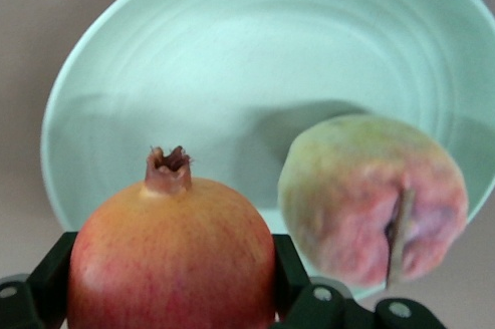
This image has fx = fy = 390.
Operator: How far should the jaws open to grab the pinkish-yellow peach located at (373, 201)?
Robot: 7.5 centimetres
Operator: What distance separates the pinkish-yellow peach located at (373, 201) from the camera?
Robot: 15.1 centimetres
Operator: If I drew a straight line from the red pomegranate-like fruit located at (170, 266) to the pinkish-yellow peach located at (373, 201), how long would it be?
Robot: 8.6 centimetres
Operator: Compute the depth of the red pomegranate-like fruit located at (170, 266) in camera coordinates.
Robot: 11.0 centimetres
